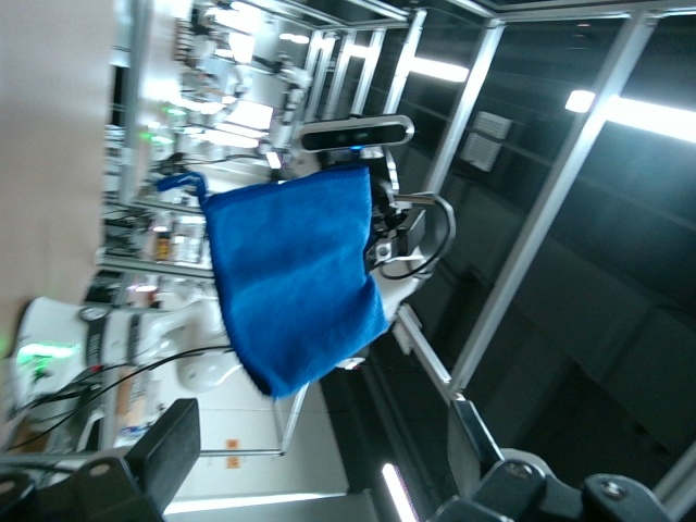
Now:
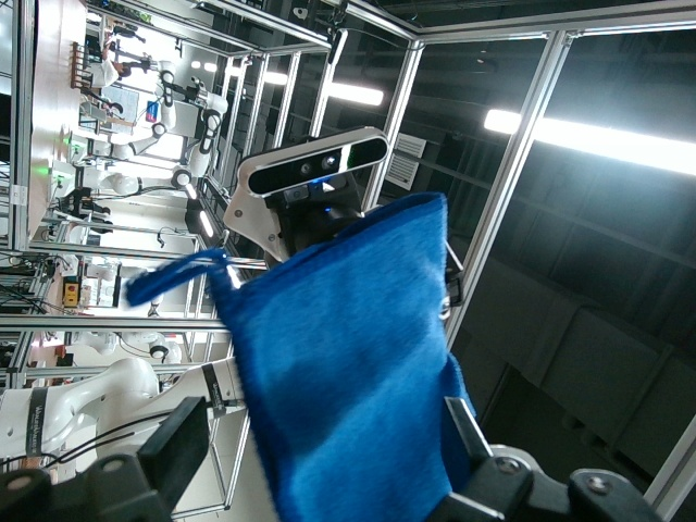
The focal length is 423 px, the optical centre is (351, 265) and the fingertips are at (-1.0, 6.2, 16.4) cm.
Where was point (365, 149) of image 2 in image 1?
[389, 130]
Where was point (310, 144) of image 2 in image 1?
[351, 120]
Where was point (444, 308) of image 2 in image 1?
[377, 250]
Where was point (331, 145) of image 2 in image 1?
[363, 123]
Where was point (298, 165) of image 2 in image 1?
[337, 135]
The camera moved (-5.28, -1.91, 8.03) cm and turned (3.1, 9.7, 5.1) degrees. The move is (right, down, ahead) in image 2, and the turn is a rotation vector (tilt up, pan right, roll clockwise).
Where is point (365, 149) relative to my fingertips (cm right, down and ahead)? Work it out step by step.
Match in image 1: (389, 130)
Lens distortion: small
With the camera's turn undone = (389, 130) rotated by (-3.1, -9.7, -5.1) degrees = (306, 155)
Disparity in x = 306 - 365 = -59 px
Pixels from centre = 306 - 351 = -45 px
Depth = (focal length · move right - pixels from centre · move ahead) / disparity = (423 · (-5.28) - (-45) · 8.03) / (-59) = (-2233.44 - (-361.35)) / (-59) = -1872.09 / (-59) = 31.7 cm
Right of the camera = (x - centre x) · depth / focal length = (365 - 351) · 31.7 / 423 = 1.0 cm
Down from the camera = (y - centre y) · depth / focal length = (149 - 265) · 31.7 / 423 = -8.7 cm
From the fingertips = (right, down, depth) - fingertips = (1.0, -8.7, 31.7) - (-1.0, 6.2, 16.4) = (2.0, -14.9, 15.3) cm
Would the fingertips close on that exact spot? no
